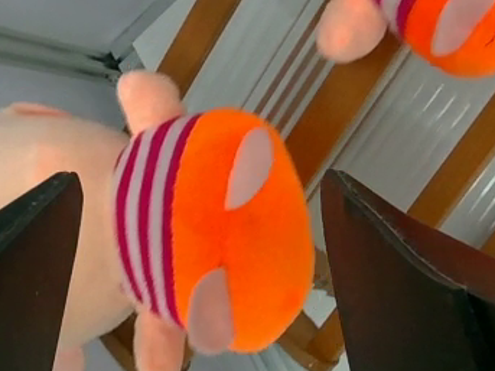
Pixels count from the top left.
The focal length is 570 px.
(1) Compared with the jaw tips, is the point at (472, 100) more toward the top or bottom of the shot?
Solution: Top.
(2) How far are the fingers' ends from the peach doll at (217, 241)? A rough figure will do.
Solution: 5 cm.
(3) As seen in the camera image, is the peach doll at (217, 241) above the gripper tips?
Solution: No.
